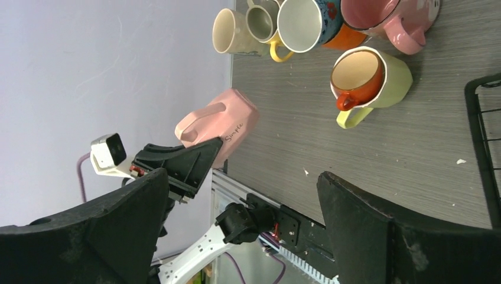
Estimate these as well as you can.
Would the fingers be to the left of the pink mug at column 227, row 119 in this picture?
no
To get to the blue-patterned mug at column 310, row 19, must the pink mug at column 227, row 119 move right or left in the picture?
right
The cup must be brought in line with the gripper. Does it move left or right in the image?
left
